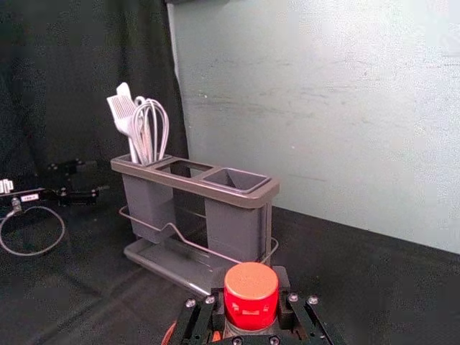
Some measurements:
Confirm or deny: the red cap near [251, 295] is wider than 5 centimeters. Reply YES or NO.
NO
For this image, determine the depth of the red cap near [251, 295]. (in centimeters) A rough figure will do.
about 12 centimeters
